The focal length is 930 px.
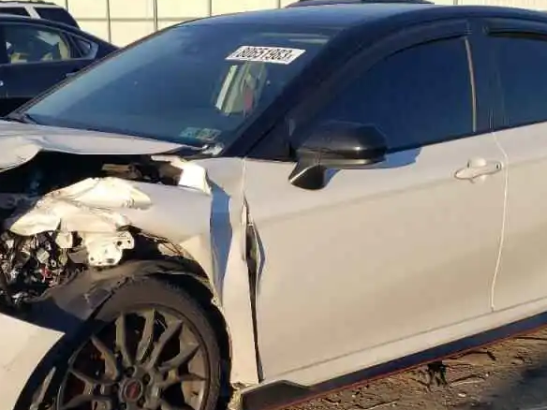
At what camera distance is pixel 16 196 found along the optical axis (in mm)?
3252

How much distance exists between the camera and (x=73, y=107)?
13.8 ft

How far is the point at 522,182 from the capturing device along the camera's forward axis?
4198 mm

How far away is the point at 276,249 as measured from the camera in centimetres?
336

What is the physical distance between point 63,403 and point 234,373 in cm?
67

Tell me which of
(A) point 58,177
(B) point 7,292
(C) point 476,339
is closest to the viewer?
(B) point 7,292

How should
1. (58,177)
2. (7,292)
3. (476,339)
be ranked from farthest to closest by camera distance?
(476,339) > (58,177) > (7,292)

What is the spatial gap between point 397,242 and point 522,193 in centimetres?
79

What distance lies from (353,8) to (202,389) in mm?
2038

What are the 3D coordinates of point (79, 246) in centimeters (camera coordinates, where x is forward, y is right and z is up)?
(315, -67, -14)

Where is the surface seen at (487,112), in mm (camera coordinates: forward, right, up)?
(4220, 943, 406)

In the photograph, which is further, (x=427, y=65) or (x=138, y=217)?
(x=427, y=65)

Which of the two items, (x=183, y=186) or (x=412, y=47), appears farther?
(x=412, y=47)

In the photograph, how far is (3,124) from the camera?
3.88 meters

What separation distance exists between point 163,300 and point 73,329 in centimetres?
34

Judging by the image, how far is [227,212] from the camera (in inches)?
128

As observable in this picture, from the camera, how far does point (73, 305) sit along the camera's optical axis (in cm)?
295

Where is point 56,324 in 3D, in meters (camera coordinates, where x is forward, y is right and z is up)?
(2.88, -0.69, -0.38)

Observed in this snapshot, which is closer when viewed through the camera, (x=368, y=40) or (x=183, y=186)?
(x=183, y=186)

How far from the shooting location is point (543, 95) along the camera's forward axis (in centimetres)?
451

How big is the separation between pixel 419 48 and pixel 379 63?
0.85 feet

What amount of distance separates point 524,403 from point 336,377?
3.34 ft

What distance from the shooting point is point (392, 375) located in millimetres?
4161
